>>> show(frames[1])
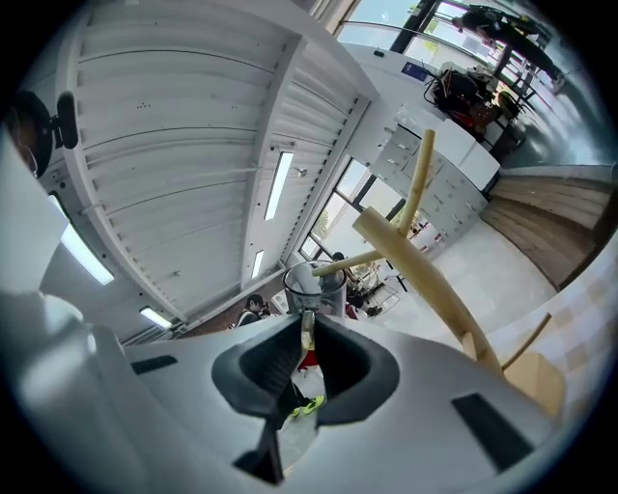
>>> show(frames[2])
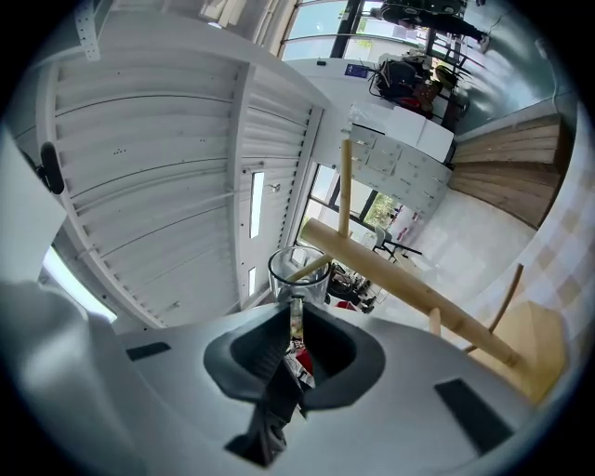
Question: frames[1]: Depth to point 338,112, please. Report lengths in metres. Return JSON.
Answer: {"value_m": 2.10}

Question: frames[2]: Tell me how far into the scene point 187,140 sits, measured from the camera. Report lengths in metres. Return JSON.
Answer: {"value_m": 1.15}

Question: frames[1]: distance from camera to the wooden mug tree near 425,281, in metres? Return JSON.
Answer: {"value_m": 0.08}

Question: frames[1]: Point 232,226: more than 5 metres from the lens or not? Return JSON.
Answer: {"value": false}

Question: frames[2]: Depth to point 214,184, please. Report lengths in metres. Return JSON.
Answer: {"value_m": 1.75}

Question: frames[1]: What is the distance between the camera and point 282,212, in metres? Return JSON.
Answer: {"value_m": 3.38}

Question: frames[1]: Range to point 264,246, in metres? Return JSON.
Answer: {"value_m": 3.89}

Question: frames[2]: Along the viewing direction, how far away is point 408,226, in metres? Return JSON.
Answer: {"value_m": 2.21}

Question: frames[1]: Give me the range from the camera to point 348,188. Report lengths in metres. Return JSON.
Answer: {"value_m": 3.39}

